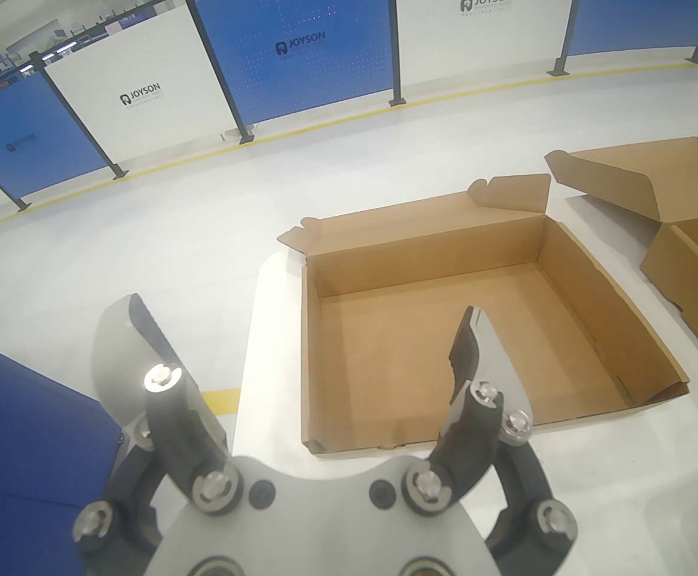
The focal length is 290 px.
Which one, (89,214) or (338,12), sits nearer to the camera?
(338,12)

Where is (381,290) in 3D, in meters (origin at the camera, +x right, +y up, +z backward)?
(0.045, -0.004, -0.407)

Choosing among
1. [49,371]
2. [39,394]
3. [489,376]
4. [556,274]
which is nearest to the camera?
[489,376]

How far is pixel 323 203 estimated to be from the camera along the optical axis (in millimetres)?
1878

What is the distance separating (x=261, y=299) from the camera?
42.9 cm

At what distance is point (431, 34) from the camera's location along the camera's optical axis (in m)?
2.356

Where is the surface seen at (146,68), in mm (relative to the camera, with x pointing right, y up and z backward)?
(-1739, 1902, -2249)

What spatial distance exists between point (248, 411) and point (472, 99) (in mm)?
3083

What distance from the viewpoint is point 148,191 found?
2505mm

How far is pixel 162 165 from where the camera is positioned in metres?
2.862

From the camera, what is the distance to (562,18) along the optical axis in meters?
2.264

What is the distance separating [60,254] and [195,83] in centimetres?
187.7

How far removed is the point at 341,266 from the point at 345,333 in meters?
0.090

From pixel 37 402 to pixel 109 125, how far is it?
9.861 ft

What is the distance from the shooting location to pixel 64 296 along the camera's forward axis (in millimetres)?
1706

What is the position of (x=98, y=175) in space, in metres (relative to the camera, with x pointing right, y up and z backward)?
(-2.811, 1.273, -2.911)

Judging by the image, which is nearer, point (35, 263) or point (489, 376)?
point (489, 376)

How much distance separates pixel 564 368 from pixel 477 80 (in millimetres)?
3297

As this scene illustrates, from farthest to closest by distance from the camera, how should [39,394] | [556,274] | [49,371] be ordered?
1. [49,371]
2. [39,394]
3. [556,274]

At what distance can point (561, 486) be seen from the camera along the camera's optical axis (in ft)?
0.777

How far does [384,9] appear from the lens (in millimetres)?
2174

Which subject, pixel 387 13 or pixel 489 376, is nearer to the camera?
pixel 489 376

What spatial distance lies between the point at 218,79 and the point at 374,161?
1652 mm
